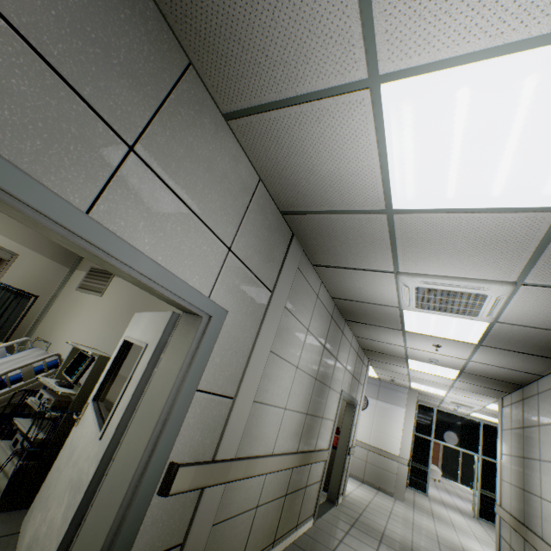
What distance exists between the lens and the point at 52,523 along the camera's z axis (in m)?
1.82

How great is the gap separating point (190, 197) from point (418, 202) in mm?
1589

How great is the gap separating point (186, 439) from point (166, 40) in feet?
7.98

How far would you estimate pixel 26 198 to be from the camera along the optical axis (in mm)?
1021

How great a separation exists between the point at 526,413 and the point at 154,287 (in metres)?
6.60

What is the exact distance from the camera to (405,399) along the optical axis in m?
9.63

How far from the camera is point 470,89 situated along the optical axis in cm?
128

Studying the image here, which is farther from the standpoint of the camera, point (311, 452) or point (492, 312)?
point (311, 452)

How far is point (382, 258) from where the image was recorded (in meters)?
2.80

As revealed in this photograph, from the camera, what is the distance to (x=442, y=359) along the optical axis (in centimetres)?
525

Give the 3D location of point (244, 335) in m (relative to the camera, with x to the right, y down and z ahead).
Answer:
(-0.27, 0.51, 2.37)

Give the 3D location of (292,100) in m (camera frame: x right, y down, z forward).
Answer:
(0.10, -1.03, 1.62)

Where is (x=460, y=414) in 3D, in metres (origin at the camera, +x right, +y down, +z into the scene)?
(7.64, 5.75, 11.39)

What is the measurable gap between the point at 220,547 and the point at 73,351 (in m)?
2.59

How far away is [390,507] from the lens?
7.30m

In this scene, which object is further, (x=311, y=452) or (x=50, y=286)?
(x=50, y=286)

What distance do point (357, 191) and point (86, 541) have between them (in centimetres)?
271

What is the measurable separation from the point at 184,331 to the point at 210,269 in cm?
47

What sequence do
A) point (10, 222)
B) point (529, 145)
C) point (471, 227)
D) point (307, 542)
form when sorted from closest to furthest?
point (529, 145) < point (471, 227) < point (307, 542) < point (10, 222)

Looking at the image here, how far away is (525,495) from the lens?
4531 mm

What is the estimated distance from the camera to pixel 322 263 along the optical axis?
3328mm

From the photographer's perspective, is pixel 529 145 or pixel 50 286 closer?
pixel 529 145

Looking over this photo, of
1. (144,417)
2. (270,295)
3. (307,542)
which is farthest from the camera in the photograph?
(307,542)
